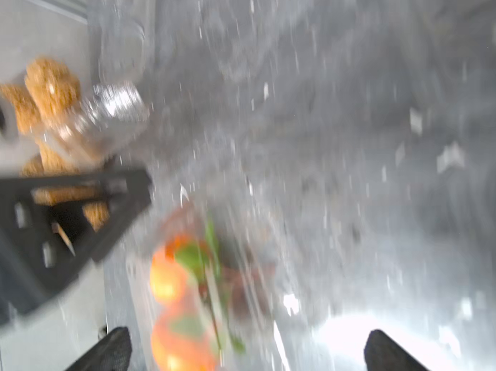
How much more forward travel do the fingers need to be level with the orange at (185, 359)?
0.05 m

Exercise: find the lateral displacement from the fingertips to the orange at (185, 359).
left: 0.05 m

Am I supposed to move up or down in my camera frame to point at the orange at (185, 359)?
down

